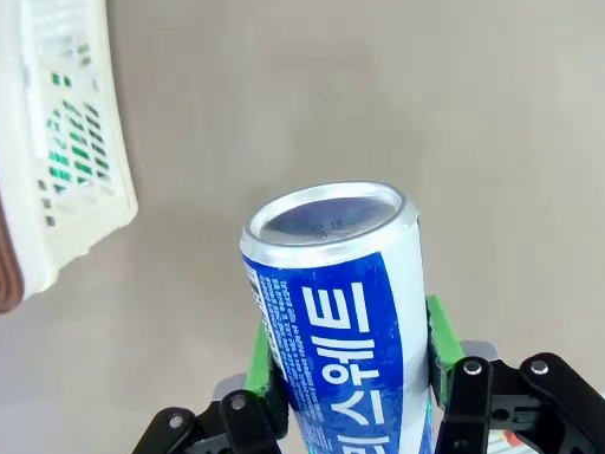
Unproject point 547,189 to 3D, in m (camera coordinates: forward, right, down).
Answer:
(0.375, 0.241, -0.036)

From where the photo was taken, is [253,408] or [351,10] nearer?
[253,408]

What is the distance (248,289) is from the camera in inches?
15.41

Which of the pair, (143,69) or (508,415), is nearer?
(508,415)

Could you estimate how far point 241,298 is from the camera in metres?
0.394

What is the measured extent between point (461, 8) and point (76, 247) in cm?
36.7

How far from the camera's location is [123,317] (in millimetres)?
397

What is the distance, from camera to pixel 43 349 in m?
0.406

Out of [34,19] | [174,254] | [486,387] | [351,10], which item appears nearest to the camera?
[486,387]

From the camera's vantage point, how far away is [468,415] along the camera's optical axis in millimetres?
85

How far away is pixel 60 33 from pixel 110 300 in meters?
0.252

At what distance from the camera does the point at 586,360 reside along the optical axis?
428 mm

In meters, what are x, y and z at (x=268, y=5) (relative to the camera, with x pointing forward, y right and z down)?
(0.333, -0.031, -0.189)

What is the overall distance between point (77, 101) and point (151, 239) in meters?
0.145

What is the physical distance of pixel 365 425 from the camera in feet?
0.395

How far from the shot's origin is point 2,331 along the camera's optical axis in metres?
0.401

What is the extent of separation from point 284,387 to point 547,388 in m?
0.076
